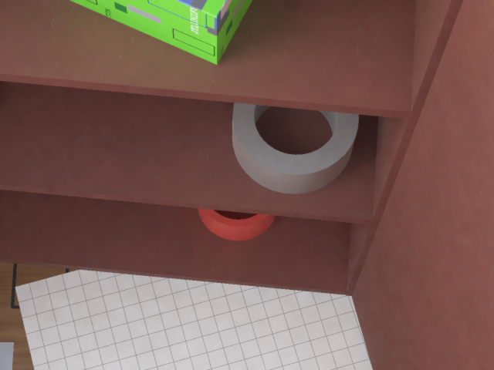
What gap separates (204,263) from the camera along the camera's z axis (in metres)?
1.317

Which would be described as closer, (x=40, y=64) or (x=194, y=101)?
(x=40, y=64)

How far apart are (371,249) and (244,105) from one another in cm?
19.8

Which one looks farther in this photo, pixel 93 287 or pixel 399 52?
pixel 93 287

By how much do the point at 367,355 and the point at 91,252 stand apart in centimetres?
32.6

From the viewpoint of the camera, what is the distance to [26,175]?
1.098m

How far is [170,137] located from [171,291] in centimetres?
26.0

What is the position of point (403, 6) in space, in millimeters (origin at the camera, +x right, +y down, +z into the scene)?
(119, -136, 903)

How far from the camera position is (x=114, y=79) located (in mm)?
875

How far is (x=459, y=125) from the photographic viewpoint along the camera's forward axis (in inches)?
30.63

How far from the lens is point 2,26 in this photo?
2.915ft

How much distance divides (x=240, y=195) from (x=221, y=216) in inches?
7.63

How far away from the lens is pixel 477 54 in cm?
71.1

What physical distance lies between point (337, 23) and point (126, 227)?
1.670 ft

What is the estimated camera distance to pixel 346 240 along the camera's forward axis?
1.330 m

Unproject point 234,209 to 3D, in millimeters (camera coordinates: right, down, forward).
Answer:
(-12, 23, 1096)

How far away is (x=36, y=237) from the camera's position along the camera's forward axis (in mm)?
1323

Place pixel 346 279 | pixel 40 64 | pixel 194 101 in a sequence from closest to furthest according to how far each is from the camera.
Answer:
pixel 40 64 → pixel 194 101 → pixel 346 279

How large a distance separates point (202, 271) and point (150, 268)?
0.058 m

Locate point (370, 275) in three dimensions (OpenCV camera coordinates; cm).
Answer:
(12.3, 9.1, 118.6)

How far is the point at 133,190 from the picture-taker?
1.094 m

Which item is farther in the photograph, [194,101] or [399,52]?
[194,101]

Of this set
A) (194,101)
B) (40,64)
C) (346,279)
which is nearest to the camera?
(40,64)
